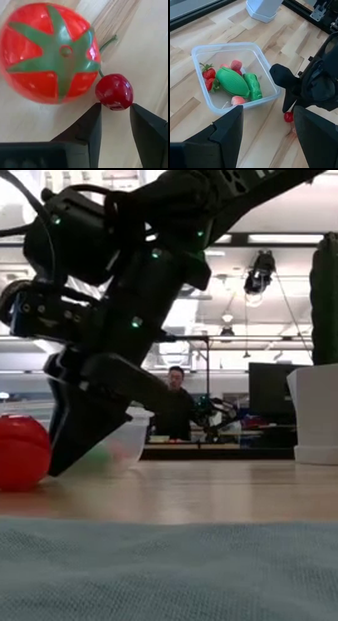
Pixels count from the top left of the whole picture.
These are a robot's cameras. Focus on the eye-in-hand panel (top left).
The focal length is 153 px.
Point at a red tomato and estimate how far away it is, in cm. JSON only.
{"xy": [47, 52], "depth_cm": 7.7}
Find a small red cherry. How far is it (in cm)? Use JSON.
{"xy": [115, 91], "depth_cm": 10.2}
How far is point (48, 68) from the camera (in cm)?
7.7
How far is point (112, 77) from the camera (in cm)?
10.6
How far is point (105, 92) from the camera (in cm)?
10.3
